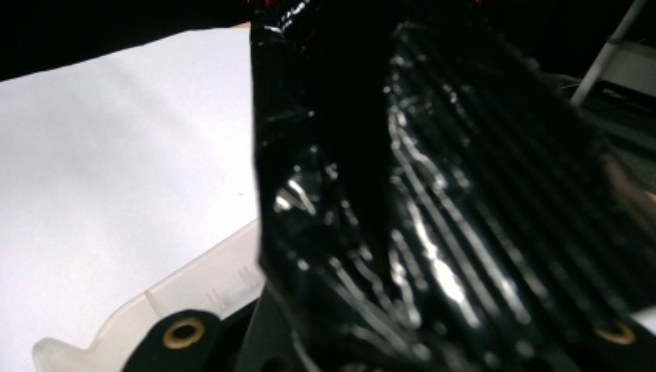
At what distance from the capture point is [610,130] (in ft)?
4.977

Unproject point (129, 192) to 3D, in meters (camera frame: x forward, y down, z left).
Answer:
(0.305, 0.007, 0.181)

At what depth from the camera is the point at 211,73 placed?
1.493 ft

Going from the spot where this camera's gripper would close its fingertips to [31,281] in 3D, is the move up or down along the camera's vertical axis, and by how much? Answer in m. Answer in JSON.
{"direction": "down", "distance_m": 0.064}

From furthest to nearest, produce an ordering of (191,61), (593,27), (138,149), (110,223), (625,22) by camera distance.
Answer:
(593,27)
(625,22)
(191,61)
(138,149)
(110,223)

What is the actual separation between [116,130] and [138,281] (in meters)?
0.199

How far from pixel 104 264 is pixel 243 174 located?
5.26 inches

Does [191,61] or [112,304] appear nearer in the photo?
[112,304]

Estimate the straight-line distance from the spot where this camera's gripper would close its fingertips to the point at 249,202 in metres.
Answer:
0.203

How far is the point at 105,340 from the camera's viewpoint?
17.2cm

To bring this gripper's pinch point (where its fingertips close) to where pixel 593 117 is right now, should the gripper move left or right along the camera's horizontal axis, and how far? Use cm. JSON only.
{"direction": "right", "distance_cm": 125.8}

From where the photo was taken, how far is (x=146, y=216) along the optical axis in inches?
11.30

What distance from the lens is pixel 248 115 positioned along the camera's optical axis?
390 millimetres

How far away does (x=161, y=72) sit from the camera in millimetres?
455

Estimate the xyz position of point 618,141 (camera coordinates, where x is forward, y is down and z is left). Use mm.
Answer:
(1465, -192, -1276)

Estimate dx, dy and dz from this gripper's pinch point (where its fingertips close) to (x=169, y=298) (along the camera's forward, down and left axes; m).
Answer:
(0.079, 0.058, 0.099)

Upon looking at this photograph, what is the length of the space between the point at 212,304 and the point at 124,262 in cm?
9.6

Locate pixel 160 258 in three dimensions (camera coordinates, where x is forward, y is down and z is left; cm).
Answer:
(26.0, 5.6, 13.0)

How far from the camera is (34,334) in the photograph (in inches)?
8.66

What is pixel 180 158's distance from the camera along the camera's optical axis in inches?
13.27

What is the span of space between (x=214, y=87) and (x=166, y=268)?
0.260 m

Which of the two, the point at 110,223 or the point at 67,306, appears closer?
the point at 67,306

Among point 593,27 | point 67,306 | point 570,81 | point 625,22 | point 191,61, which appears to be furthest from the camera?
point 570,81

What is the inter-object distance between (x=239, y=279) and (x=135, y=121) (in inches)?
10.22

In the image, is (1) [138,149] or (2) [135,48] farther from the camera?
(2) [135,48]

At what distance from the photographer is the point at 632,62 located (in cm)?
124.0

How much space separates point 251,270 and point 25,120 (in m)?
0.350
